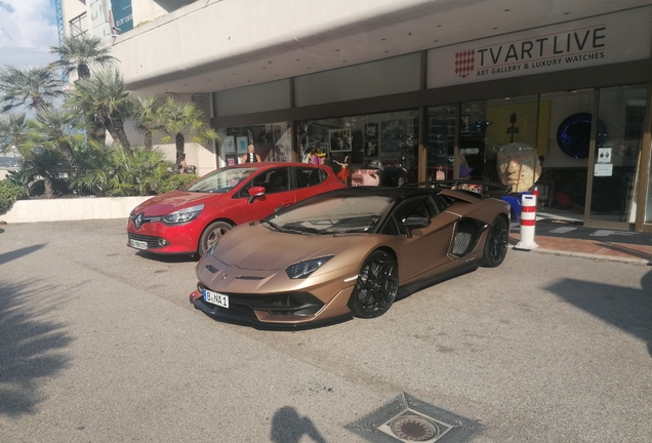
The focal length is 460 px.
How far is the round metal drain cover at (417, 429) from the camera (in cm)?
276.8
